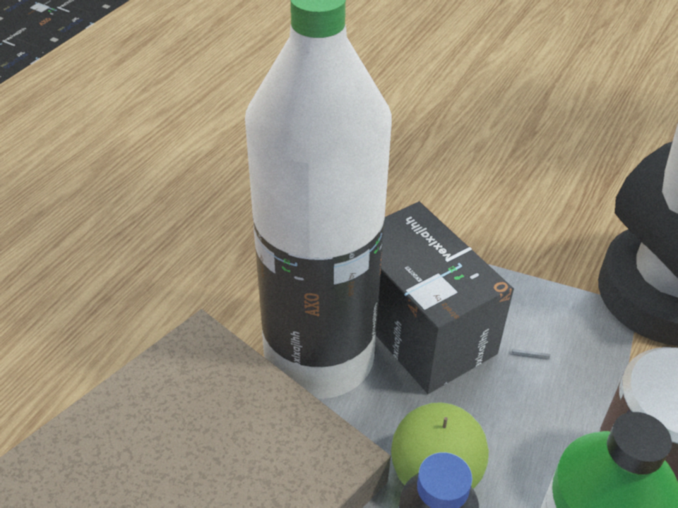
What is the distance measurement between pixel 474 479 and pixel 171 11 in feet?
2.369

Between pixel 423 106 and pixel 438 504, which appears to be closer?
pixel 438 504

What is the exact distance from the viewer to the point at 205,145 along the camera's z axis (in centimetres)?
85.6

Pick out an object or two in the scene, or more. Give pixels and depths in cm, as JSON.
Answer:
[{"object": "bottle", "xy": [318, 202], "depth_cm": 49.8}]

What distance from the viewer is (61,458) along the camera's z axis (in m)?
0.563

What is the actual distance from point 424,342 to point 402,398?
0.056 metres

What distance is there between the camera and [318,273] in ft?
1.778

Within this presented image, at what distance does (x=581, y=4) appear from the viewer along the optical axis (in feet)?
3.494

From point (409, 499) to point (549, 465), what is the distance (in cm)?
15.8

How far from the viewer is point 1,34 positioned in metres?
2.637

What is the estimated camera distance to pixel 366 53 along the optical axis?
0.978m

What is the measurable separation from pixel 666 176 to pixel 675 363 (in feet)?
0.524

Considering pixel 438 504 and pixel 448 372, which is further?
pixel 448 372

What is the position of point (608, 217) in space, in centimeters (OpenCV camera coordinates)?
(25.3, -3.4, 79.0)

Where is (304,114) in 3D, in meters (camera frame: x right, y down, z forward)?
(-0.019, -0.078, 0.468)

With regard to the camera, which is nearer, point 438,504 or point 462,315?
point 438,504

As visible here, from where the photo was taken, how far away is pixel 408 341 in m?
0.638

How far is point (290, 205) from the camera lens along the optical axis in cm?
50.4
